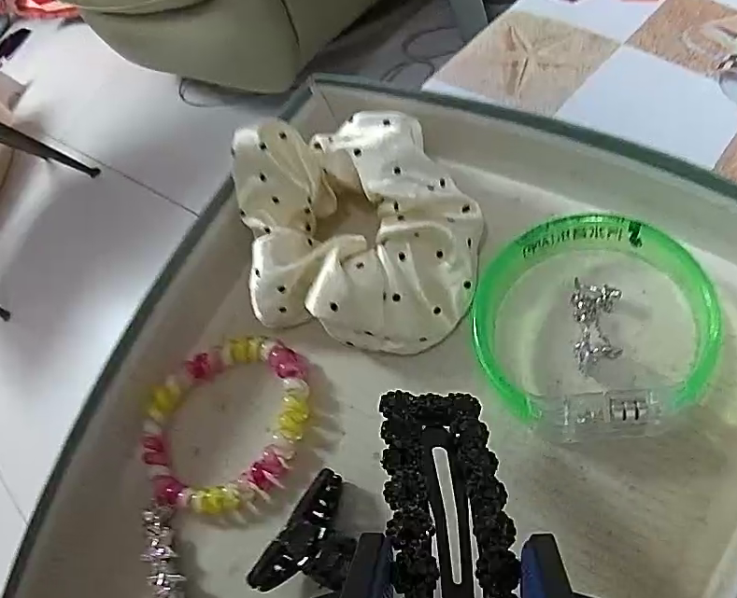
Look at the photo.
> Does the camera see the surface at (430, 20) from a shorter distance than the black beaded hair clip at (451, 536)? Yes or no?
No.
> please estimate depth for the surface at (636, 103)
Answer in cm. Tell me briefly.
Roughly 21.1 cm from the viewpoint.
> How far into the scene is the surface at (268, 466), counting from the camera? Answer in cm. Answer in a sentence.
The surface at (268, 466) sits about 18.3 cm away.
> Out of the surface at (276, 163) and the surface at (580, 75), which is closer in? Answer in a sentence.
That would be the surface at (276, 163).
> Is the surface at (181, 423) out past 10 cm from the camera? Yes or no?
Yes.
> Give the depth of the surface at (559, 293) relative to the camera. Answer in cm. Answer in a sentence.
The camera is 18.0 cm from the surface at (559, 293).
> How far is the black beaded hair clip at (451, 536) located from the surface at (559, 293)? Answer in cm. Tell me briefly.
About 9.5 cm.
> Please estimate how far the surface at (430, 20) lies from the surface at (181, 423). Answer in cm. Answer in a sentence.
I get 119.5 cm.
